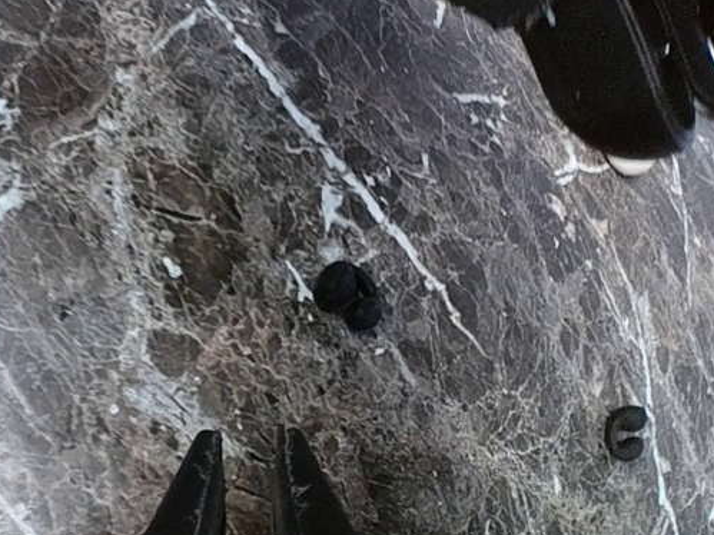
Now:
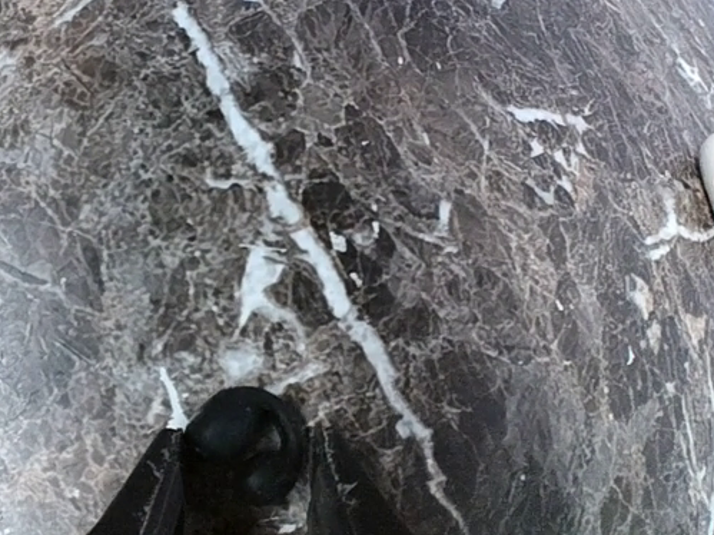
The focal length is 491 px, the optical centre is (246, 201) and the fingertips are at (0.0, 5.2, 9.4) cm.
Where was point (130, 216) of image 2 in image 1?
[246, 173]
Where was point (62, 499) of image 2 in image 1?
[241, 357]
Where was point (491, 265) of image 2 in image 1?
[458, 189]
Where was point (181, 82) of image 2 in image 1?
[254, 89]
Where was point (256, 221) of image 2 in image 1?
[321, 171]
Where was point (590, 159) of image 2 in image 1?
[510, 123]
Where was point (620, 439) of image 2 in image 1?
[561, 294]
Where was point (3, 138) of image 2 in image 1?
[142, 129]
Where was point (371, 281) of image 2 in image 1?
[392, 201]
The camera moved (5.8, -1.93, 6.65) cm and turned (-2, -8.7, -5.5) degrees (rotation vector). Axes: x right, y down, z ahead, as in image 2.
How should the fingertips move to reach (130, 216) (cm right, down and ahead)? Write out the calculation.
In image 1: (246, 173)
Lens distortion: small
With the camera's turn undone = (246, 173) rotated by (2, 8.7, 5.5) degrees = (325, 159)
Parallax in x = 325 - 130 = 195 px
Pixels from centre = 325 - 246 = 79 px
Depth = (focal length * move right - pixels from centre * move ahead) / parallax = (491 * 5.8 - 79 * 6.65) / 195 = (2847.8 - 525.35) / 195 = 2322.45 / 195 = 11.9 cm
Right of the camera = (x - centre x) * depth / focal length = (130 - 246) * 11.9 / 491 = -2.8 cm
Down from the camera = (y - centre y) * depth / focal length = (216 - 201) * 11.9 / 491 = 0.4 cm
From the fingertips = (right, down, depth) - fingertips = (-2.8, 0.4, 11.9) - (0.0, 5.2, 9.4) = (-2.8, -4.8, 2.5) cm
Between the fingers? no
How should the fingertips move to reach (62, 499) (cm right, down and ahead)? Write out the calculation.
In image 1: (241, 357)
Lens distortion: too large to triangulate
Depth by eye: about 8.9 cm
Right of the camera: about -4.1 cm
Down from the camera: about 6.6 cm
From the fingertips = (right, down, depth) - fingertips = (-4.1, 6.6, 8.9) - (0.0, 5.2, 9.4) = (-4.1, 1.4, -0.5) cm
Between the fingers? maybe
